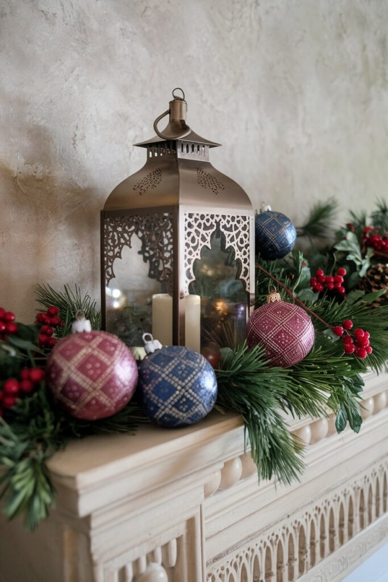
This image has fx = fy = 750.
Let me know the depth of the burgundy patterned ornament near (91, 374).
Answer:
66.1cm.
The bronze lantern — real length?
Answer:
28.1cm.
Is the width of the bronze lantern above 10cm?
Answer:
Yep.
Do you know how wide the burgundy patterned ornament near (91, 374) is?
Answer:
8.0cm.
What does the small blue ornament near (176, 386) measure across?
Answer:
7.5cm.
